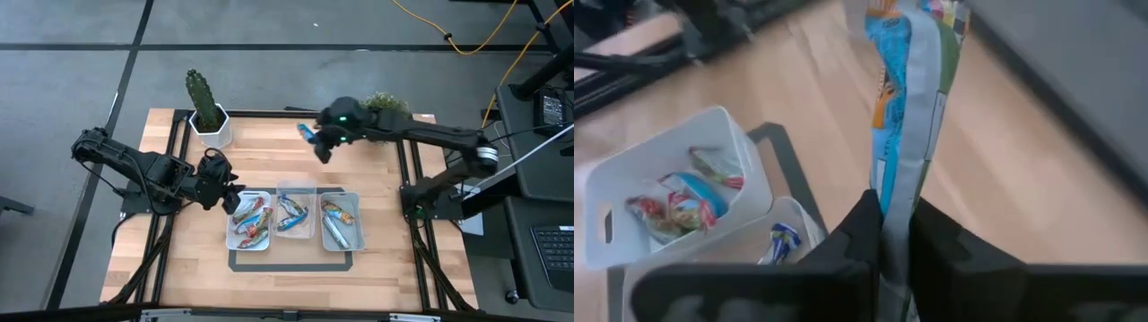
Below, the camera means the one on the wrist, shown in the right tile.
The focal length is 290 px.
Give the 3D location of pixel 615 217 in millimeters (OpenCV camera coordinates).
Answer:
(-310, 75, 358)

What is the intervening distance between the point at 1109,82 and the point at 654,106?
0.701 m

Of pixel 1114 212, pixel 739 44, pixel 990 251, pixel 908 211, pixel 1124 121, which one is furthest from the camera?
pixel 739 44

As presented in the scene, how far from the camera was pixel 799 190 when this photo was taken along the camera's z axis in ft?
1.259

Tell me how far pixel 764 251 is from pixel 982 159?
0.292 meters

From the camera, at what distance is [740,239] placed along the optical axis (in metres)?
0.368

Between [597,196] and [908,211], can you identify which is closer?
[908,211]

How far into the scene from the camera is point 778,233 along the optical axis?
33.3cm

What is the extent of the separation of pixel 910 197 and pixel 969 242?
0.080ft

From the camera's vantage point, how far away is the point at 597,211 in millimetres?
345

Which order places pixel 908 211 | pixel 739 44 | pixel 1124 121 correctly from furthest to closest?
pixel 739 44, pixel 1124 121, pixel 908 211

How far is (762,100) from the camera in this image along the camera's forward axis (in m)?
0.464

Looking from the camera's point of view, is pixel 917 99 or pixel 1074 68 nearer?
pixel 917 99

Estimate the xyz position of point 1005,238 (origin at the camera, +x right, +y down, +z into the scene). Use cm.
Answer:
(16.0, 8.7, 31.2)

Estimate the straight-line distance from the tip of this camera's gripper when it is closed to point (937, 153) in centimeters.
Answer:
27.5

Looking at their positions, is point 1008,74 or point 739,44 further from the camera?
point 739,44

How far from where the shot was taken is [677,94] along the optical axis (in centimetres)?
51.0

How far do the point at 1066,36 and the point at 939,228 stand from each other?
1.548 ft

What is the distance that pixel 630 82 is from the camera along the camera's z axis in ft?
1.715

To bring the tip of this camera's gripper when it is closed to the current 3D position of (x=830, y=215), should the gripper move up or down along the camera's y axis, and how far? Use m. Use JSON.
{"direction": "down", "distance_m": 0.052}

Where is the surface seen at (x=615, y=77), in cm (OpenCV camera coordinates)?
(-45.9, -15.4, 53.3)

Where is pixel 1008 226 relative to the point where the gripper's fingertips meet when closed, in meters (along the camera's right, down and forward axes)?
(0.155, 0.057, 0.207)

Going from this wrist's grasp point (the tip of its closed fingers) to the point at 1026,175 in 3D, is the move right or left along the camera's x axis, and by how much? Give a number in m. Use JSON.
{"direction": "right", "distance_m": 0.186}

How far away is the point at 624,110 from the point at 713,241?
1.160 ft

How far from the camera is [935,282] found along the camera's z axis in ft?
0.220

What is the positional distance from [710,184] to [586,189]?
0.135 meters

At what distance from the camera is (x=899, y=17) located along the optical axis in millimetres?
82
